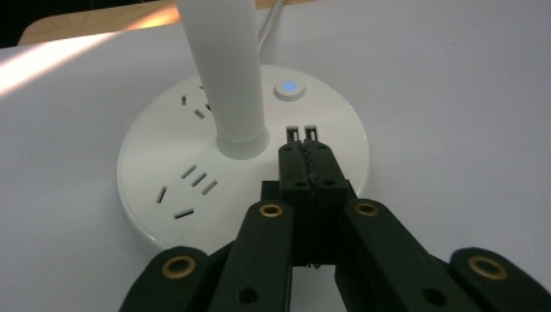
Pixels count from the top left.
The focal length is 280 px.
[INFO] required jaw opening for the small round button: 16 millimetres
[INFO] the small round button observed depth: 148 millimetres
